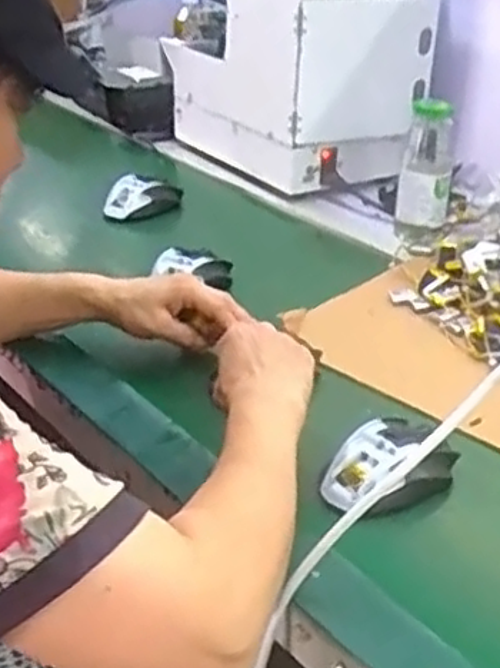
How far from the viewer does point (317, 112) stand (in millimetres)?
1112

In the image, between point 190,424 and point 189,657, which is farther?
point 190,424

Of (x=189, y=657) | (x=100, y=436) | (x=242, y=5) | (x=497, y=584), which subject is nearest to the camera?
(x=189, y=657)

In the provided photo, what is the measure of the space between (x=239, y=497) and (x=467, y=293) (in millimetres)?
462

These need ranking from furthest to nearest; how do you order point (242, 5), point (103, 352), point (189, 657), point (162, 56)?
point (162, 56)
point (242, 5)
point (103, 352)
point (189, 657)

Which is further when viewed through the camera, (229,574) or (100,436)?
(100,436)

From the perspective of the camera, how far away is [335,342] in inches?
34.35

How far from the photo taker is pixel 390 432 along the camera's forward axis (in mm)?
667

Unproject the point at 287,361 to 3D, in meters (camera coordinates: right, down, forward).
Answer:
(0.030, 0.022, 0.671)

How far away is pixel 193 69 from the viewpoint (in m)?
1.294

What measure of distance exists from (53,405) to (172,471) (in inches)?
5.68

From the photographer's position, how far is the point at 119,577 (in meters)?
0.424

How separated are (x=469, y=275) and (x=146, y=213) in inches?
17.55

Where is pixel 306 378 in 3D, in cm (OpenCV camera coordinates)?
(4.4, 3.5, 67.4)

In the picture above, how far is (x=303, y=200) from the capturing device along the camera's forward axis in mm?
1171

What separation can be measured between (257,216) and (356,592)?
68.5 centimetres

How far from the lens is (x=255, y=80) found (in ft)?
4.085

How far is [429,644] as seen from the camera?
51.2 centimetres

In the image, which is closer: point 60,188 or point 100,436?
point 100,436

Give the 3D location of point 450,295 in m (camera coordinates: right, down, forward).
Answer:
(0.209, -0.039, 0.896)

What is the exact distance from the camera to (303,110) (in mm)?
1103

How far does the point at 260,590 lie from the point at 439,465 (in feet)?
0.803

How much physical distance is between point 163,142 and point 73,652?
3.451 ft
